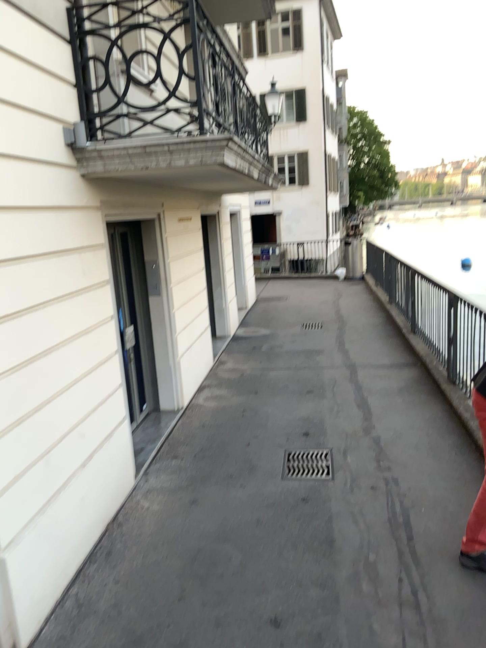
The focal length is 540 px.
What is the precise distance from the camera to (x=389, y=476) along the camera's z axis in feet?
13.9

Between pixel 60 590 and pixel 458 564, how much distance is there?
231cm

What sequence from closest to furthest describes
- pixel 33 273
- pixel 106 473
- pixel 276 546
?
pixel 33 273, pixel 276 546, pixel 106 473

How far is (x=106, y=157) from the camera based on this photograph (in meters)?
3.59

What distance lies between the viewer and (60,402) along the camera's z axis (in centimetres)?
328

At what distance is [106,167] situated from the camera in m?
3.64

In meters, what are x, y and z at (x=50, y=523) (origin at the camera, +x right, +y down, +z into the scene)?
(-1.10, 1.15, 3.06)

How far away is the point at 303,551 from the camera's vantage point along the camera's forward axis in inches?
133

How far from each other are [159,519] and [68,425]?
1038 mm

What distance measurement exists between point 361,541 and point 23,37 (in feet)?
11.9

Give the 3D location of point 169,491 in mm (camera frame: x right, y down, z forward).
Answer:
(-583, 1324, 4230)

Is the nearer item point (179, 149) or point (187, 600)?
point (187, 600)

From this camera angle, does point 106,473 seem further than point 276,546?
Yes

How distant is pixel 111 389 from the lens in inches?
161

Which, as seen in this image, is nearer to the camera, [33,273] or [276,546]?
[33,273]

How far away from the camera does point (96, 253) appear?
3947 mm

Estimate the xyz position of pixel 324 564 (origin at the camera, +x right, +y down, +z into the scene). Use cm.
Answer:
(48, 146, 325)

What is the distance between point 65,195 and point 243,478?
2.54 m

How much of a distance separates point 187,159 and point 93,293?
1.15 metres

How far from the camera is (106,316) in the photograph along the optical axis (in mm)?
4059

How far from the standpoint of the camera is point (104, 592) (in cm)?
312

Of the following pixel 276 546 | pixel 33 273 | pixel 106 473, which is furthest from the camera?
pixel 106 473

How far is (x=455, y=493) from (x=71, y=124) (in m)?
3.73
